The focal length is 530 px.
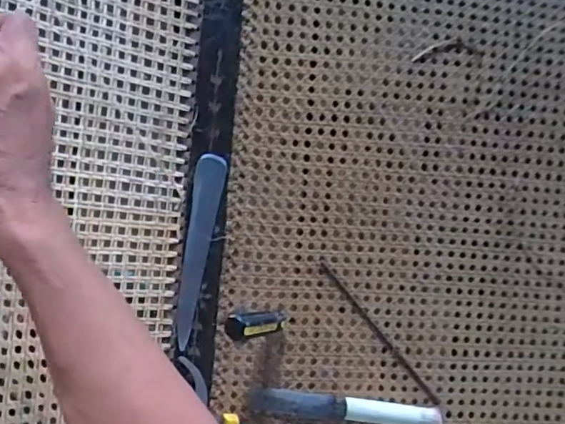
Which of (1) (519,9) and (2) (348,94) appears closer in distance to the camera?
(2) (348,94)

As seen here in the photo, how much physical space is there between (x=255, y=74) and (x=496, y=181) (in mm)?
272

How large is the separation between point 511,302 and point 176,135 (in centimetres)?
38.3

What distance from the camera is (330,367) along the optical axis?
0.533 meters

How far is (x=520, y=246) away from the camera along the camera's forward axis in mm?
594

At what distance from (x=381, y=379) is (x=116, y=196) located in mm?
318

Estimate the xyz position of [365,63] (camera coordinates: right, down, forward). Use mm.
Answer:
(78, -145, 558)

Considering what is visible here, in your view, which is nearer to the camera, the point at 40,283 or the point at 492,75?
the point at 40,283

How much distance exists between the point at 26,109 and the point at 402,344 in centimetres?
41.9

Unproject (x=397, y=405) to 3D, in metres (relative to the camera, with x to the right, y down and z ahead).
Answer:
(0.112, 0.192, 0.537)

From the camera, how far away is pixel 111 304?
1.004 ft

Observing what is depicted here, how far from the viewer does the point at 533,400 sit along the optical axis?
0.592m

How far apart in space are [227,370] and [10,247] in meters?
0.281

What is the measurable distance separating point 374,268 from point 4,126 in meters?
0.377

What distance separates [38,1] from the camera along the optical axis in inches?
16.35

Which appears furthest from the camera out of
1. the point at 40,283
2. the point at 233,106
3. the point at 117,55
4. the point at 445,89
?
the point at 445,89

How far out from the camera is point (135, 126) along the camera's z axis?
1.547ft

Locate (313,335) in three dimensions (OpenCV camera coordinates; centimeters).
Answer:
(3.0, 12.3, 53.0)

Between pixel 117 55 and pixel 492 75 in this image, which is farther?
pixel 492 75

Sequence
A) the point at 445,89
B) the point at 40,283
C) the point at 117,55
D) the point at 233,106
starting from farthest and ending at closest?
1. the point at 445,89
2. the point at 233,106
3. the point at 117,55
4. the point at 40,283

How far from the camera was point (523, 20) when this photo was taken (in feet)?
1.990

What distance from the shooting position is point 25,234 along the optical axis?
28.0 centimetres

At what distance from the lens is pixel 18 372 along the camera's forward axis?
39.2 cm
